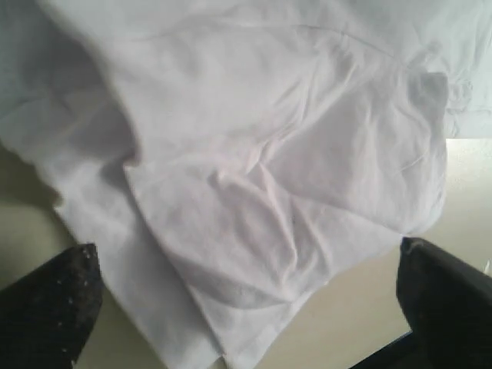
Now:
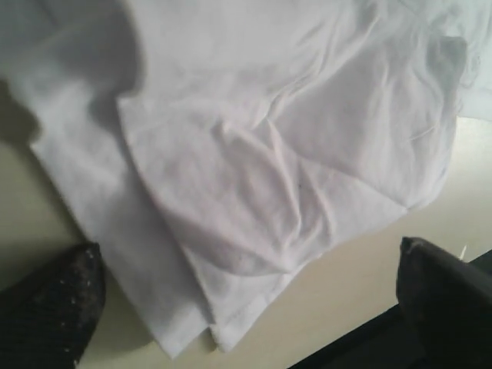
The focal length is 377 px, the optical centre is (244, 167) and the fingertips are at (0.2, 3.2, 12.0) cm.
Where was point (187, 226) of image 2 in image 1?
[190, 266]
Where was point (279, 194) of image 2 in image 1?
[274, 230]
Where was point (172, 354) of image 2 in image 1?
out of view
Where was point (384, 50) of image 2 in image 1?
[365, 92]
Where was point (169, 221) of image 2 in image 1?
[174, 262]
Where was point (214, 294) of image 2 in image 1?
[220, 327]
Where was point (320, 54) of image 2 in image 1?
[301, 104]
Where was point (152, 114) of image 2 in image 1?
[154, 172]
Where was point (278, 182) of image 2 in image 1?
[272, 220]
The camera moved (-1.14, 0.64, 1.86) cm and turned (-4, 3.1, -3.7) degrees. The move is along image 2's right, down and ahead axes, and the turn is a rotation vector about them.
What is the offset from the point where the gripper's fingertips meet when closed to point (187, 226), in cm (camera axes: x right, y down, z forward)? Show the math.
Match in image 1: (190, 266)
Lens distortion: small
Without the rotation = (190, 266) rotated by (4, -3.1, 3.7) degrees = (165, 235)
Disparity in x = 165 - 187 = -22 px
Pixels from centre = 165 - 244 = -79 px
Depth = (focal length * move right - pixels from centre * move ahead) / disparity = (377 * (-1.14) - (-79) * 1.86) / (-22) = (-429.78 - (-146.94)) / (-22) = -282.84 / (-22) = 12.9 cm
Right of the camera = (x - centre x) * depth / focal length = (187 - 244) * 12.9 / 377 = -2.0 cm
Down from the camera = (y - centre y) * depth / focal length = (226 - 167) * 12.9 / 377 = 2.0 cm
Offset = (right, down, depth) - fingertips = (-2.0, 2.0, 12.9) - (0.2, 3.2, 12.0) = (-2.2, -1.2, 0.9) cm
Would the fingertips close on that exact spot? maybe
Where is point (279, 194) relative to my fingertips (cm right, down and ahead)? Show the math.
Match in image 1: (274, 230)
Lens distortion: small
Without the rotation = (274, 230) rotated by (4, -3.1, 3.7) degrees = (250, 204)
Disparity in x = 250 - 279 = -29 px
Pixels from centre = 250 - 244 = 6 px
Depth = (focal length * move right - pixels from centre * move ahead) / disparity = (377 * (-1.14) - 6 * 1.86) / (-29) = (-429.78 - 11.16) / (-29) = -440.94 / (-29) = 15.2 cm
Right of the camera = (x - centre x) * depth / focal length = (279 - 244) * 15.2 / 377 = 1.4 cm
Down from the camera = (y - centre y) * depth / focal length = (194 - 167) * 15.2 / 377 = 1.1 cm
Offset = (right, down, depth) - fingertips = (1.4, 1.1, 15.2) - (0.2, 3.2, 12.0) = (1.2, -2.1, 3.2) cm
Would the fingertips close on that exact spot? no
